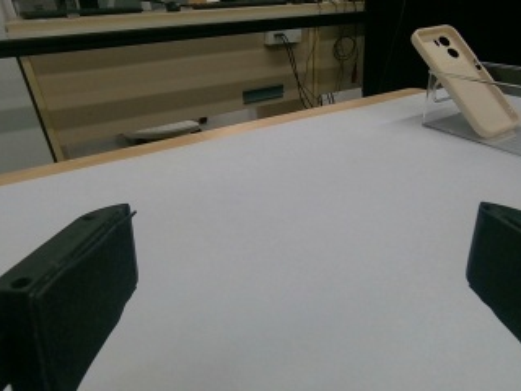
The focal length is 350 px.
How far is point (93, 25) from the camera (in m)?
1.177
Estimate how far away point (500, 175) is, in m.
0.348
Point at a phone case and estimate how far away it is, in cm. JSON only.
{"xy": [490, 114], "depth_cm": 42.9}
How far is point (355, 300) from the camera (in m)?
0.216
